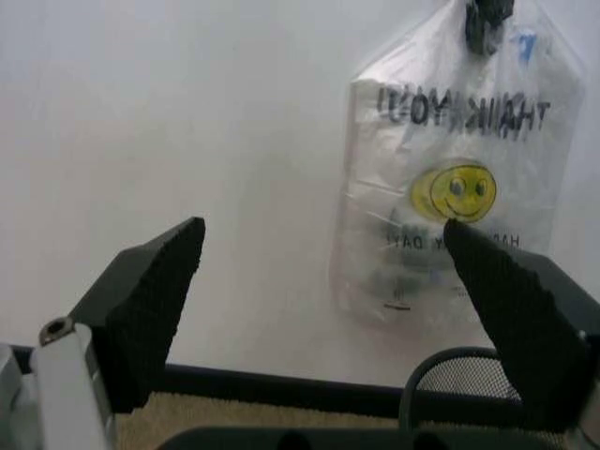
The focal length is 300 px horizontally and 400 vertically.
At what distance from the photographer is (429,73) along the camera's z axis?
411 mm

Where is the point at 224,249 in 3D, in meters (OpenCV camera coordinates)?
(-0.125, 0.029, 0.515)

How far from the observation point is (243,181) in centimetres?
48.3

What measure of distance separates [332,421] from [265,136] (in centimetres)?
41.1

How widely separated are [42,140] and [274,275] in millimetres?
400

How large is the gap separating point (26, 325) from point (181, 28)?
51.5cm

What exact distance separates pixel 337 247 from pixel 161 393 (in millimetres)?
405

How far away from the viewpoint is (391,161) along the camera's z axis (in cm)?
43.7

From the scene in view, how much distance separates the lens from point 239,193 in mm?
489

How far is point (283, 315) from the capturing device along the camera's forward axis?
1.786ft

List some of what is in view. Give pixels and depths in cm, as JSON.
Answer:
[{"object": "garbage bag", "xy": [450, 179], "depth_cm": 43.3}]

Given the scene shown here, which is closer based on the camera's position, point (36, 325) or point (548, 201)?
point (548, 201)

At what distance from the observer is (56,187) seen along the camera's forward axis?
1.625ft

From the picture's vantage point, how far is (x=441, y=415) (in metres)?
0.589

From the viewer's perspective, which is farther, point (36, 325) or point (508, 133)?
point (36, 325)

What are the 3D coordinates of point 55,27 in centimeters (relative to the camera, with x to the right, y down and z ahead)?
(-34.8, -21.4, 43.2)

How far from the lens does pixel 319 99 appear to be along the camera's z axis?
1.469 feet

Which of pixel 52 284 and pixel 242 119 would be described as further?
pixel 52 284
